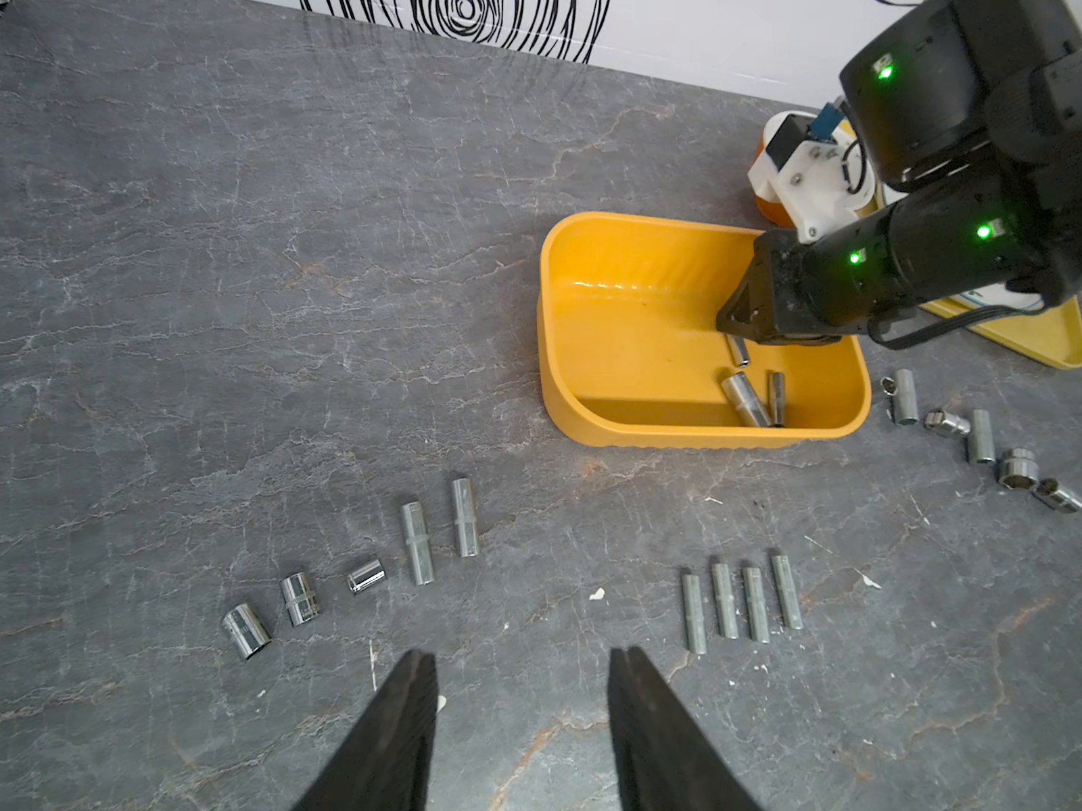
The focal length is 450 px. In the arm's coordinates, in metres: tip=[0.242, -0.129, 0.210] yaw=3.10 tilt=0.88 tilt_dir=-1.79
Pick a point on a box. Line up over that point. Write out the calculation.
Box: pixel (706, 437)
Going straight down, the gripper lands at: (449, 631)
Gap right in the picture ≈ 0.158 m
Gap up in the picture ≈ 0.110 m
Picture right, in the arm's axes = (cos(yaw), sin(yaw)) = (cos(3.10), sin(3.10)) = (-0.999, 0.042)
Picture up, in the arm's axes = (-sin(yaw), cos(yaw)) = (-0.042, -0.999)
Move = gap right × picture right + gap up × picture up = 0.158 × (-0.999, 0.042) + 0.110 × (-0.042, -0.999) = (-0.162, -0.103) m
Target = tip + move = (0.242, -0.129) + (-0.162, -0.103) = (0.080, -0.232) m
Length of the move = √((-0.162)² + (-0.103)²) = 0.192 m
Lined up before the move (within 0.02 m)? 0.192 ≥ 0.02, so no
